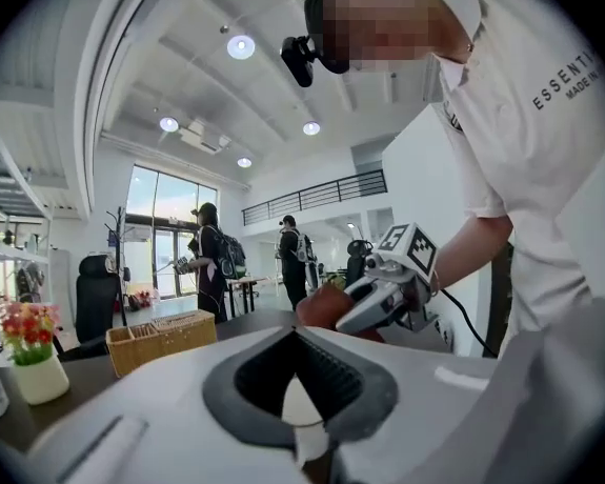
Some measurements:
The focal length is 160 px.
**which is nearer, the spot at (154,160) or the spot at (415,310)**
the spot at (415,310)

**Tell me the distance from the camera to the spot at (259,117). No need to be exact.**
4.3 m

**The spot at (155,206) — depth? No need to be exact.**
4.1 m

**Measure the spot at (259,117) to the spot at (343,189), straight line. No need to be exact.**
3.7 m

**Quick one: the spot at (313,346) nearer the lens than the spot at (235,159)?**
yes

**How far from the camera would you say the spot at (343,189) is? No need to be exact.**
5.2 m

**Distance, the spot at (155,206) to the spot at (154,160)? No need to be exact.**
1.6 m

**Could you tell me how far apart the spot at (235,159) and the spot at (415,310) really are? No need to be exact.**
7.4 m

